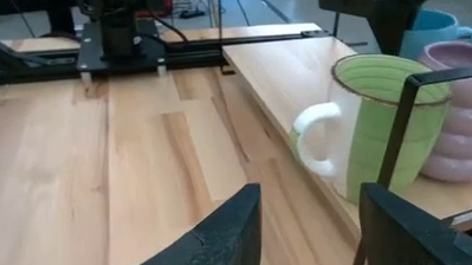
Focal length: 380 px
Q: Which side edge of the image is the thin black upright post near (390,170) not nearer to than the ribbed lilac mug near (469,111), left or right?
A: right
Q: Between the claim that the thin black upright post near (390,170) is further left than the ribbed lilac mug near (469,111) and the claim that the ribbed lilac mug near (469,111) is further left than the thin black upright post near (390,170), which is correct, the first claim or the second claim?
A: the first claim
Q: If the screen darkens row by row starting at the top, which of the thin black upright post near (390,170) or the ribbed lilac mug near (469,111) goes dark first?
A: the ribbed lilac mug
